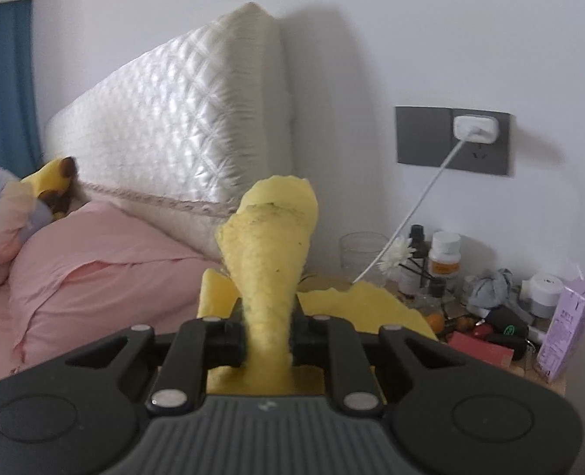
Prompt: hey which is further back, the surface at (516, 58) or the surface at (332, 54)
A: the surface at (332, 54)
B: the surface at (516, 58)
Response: A

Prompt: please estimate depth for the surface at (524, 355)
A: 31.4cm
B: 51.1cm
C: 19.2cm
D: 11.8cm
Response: A

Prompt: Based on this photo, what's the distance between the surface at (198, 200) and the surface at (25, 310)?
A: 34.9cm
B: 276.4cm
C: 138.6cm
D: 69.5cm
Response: A

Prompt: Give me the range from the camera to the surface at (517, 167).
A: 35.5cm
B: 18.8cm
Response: A

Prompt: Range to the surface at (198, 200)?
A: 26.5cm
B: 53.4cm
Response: B

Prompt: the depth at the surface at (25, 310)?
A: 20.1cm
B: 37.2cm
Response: B

